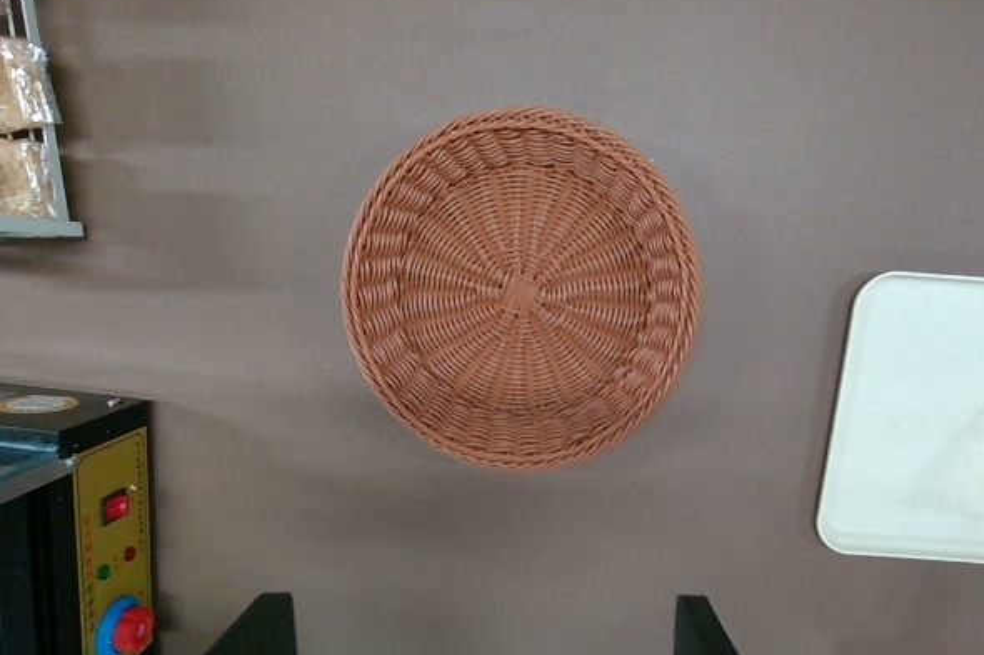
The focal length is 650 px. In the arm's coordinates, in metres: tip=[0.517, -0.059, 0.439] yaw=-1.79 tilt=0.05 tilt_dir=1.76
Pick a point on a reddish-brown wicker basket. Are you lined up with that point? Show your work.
Reddish-brown wicker basket: pixel (521, 280)
Where the gripper would land: (544, 367)
Error right in the picture ≈ -0.019 m
Error up in the picture ≈ 0.076 m
Picture right, in the arm's axes = (cos(yaw), sin(yaw)) = (cos(-1.79), sin(-1.79)) = (-0.217, -0.976)
Picture up, in the arm's axes = (-sin(yaw), cos(yaw)) = (0.976, -0.217)
Move = error right * picture right + error up * picture up = -0.019 * (-0.217, -0.976) + 0.076 * (0.976, -0.217) = (0.078, 0.002) m
New position = tip + move = (0.517, -0.059) + (0.078, 0.002) = (0.595, -0.057) m
Length of the move = sqrt(0.078^2 + 0.002^2) = 0.078 m
Lined up (within 0.02 m)? 0.078 >= 0.02, so no
